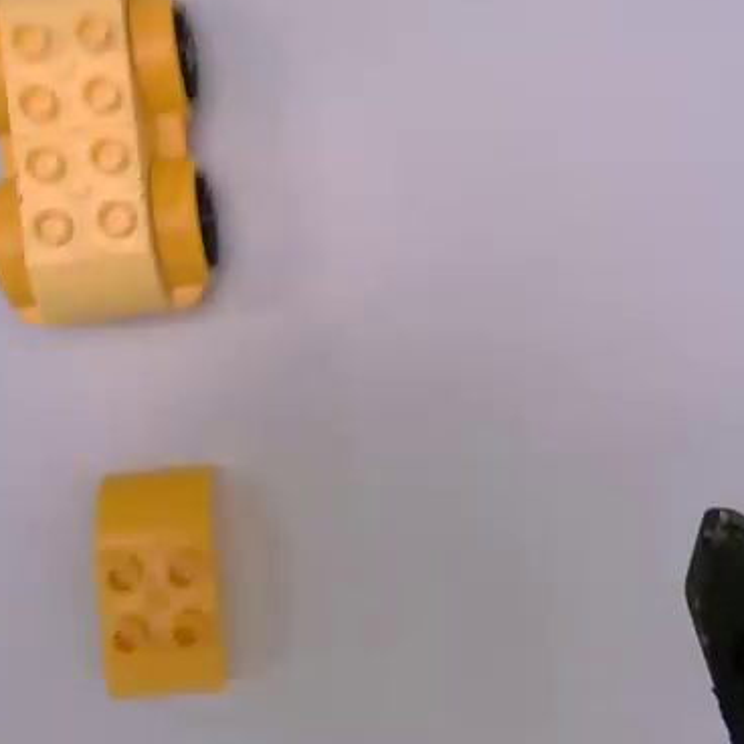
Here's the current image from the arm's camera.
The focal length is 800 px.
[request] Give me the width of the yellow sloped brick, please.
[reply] About 32 millimeters.
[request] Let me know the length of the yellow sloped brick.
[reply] About 58 millimeters.
